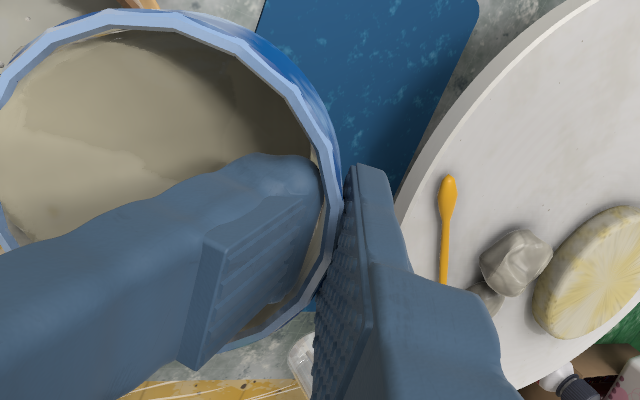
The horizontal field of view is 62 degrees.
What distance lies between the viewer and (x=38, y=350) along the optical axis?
0.201 ft

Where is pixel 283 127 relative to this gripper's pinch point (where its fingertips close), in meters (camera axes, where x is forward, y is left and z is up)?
(0.004, 0.013, 0.024)

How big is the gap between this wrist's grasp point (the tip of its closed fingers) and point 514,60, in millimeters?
125

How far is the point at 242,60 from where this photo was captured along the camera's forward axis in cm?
10.6

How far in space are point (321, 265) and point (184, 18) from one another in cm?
6.0

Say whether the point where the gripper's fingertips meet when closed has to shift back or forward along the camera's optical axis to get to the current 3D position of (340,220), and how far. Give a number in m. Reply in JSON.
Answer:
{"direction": "back", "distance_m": 0.026}

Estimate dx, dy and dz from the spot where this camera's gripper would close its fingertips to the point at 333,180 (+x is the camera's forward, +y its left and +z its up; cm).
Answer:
(-3.1, 0.0, 0.8)

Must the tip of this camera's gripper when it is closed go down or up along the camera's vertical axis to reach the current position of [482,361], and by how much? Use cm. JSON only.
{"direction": "down", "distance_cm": 1.9}

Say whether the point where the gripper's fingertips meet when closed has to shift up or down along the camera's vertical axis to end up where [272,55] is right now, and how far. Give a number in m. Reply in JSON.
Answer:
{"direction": "up", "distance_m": 0.035}

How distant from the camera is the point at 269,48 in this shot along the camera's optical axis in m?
0.119

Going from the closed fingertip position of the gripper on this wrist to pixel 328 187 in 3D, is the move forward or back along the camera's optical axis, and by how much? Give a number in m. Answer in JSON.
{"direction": "back", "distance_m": 0.030}

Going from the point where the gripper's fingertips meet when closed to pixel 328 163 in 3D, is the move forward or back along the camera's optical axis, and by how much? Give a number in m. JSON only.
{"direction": "back", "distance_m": 0.032}

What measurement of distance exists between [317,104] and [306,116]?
0.50 inches

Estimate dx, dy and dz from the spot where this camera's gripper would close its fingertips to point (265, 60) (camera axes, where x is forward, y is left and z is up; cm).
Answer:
(-3.8, 1.4, 3.2)

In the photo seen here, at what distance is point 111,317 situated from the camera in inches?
2.89

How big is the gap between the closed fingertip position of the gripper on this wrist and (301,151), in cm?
2.2

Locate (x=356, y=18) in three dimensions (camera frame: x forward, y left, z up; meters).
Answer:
(0.250, -0.017, 0.086)

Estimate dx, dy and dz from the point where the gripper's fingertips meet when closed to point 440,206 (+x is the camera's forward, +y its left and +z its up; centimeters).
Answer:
(9.2, -5.1, 0.1)

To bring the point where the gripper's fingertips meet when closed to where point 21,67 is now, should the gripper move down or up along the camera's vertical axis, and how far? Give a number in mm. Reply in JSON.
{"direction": "up", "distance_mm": 31}
